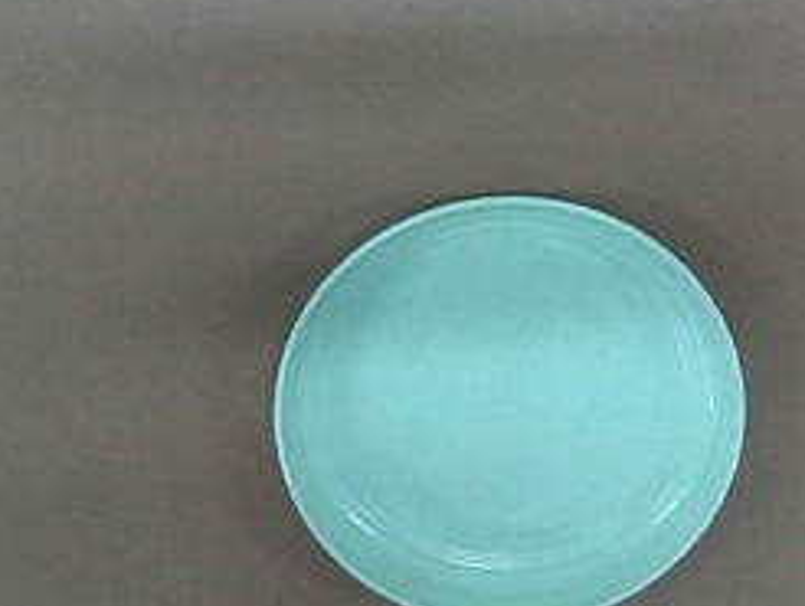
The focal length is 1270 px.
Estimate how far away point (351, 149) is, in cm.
52.6
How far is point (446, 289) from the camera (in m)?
0.54
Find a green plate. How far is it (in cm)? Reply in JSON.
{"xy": [512, 404], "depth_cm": 55.1}
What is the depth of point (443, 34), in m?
0.51
